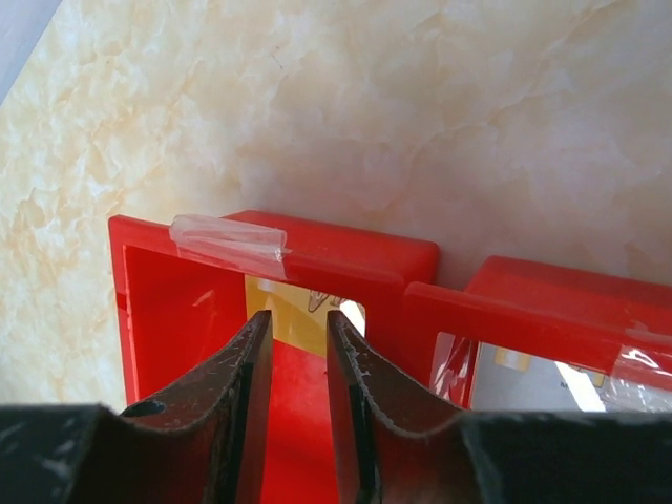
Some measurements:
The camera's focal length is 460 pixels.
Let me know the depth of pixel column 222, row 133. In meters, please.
About 0.236 meters from the camera.

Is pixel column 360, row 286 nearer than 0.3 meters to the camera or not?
Yes.

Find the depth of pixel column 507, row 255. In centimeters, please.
About 18.3 centimeters from the camera.

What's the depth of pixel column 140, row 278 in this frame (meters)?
Close to 0.178 meters.

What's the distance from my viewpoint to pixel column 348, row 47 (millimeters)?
It's 193 millimeters away.

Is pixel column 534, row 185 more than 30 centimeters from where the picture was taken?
No.

